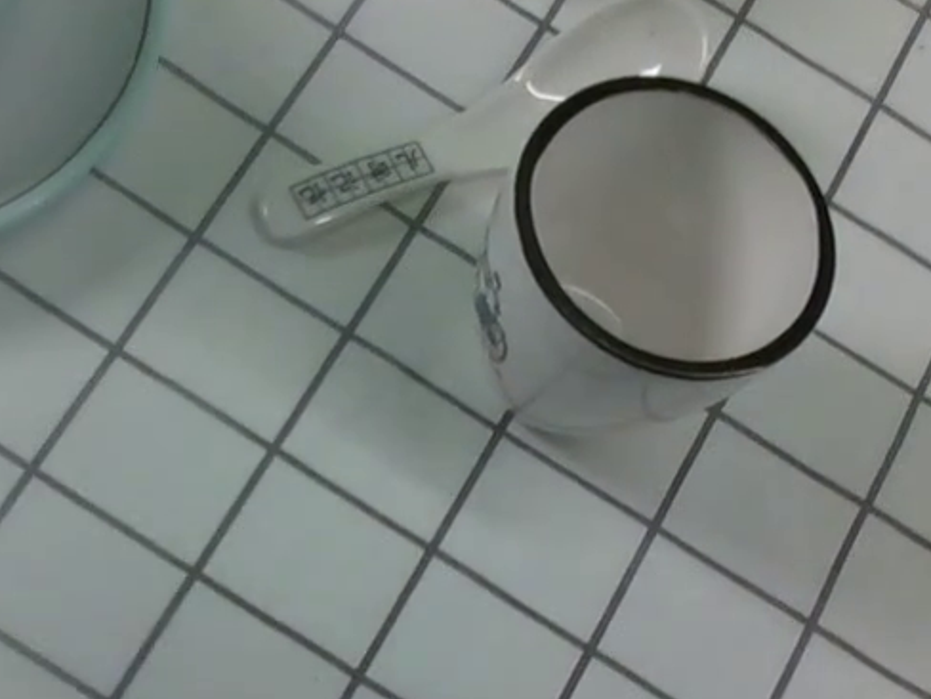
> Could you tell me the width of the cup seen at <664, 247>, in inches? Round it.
3 inches or so.
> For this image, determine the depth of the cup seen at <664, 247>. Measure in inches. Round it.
About 17 inches.
